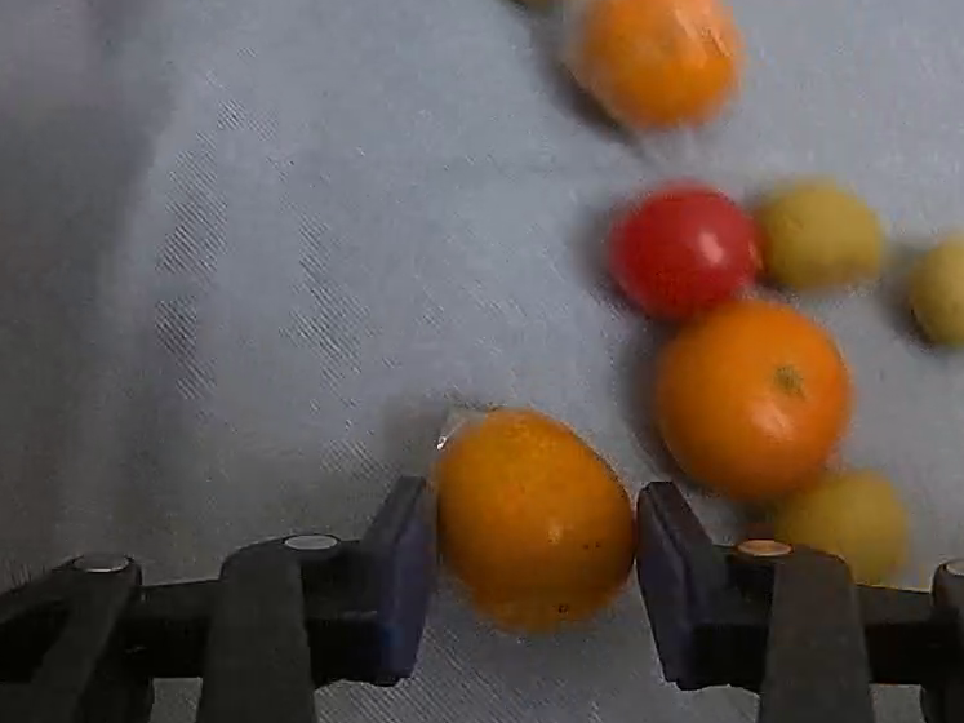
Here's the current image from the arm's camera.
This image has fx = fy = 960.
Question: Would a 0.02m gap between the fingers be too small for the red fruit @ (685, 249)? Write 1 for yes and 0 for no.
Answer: 1

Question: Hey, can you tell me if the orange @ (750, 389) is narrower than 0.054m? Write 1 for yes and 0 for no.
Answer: 1

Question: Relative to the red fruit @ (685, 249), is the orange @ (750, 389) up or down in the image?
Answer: down

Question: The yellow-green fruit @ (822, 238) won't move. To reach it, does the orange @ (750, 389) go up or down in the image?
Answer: up

